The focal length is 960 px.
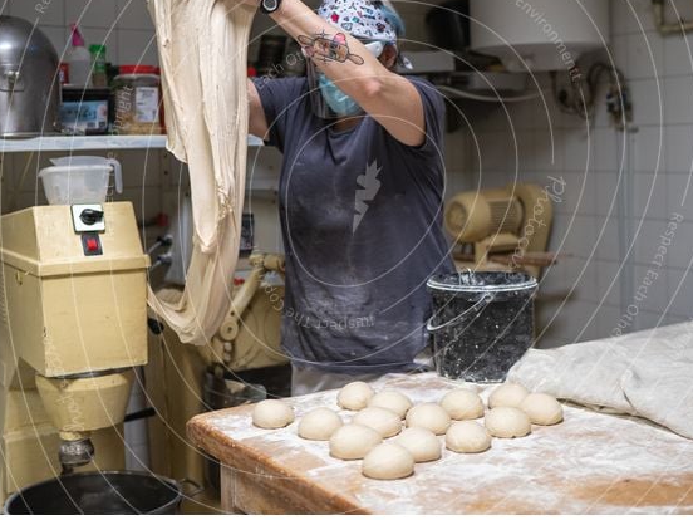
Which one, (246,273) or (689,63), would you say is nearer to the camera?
(246,273)

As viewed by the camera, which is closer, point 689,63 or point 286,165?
point 286,165

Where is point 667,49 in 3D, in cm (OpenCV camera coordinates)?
(103, -67, 302)

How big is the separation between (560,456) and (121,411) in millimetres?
917

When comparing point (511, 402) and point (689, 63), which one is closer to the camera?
point (511, 402)

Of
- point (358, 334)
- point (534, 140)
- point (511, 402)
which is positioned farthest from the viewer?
point (534, 140)

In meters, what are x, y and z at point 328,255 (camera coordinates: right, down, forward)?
(-0.04, -0.01, 1.99)

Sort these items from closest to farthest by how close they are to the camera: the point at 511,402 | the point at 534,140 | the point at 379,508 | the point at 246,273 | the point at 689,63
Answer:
the point at 379,508 < the point at 511,402 < the point at 246,273 < the point at 689,63 < the point at 534,140

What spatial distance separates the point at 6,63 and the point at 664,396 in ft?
4.78

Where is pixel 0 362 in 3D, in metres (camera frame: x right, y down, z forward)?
(-0.81, 0.24, 2.26)

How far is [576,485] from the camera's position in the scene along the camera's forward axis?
4.11ft

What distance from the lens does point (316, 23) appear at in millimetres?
1671

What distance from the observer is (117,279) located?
1.84m

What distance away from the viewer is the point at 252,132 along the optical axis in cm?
211

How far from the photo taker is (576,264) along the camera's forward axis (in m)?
3.39

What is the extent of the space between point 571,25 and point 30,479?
2.01 m

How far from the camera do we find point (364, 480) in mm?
1283

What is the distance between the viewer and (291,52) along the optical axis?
2729 millimetres

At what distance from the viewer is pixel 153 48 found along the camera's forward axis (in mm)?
2736

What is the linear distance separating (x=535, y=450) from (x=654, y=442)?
18cm

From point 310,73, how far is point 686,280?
64.6 inches

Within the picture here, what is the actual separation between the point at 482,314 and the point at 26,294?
0.89m

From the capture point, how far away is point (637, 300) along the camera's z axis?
323 cm
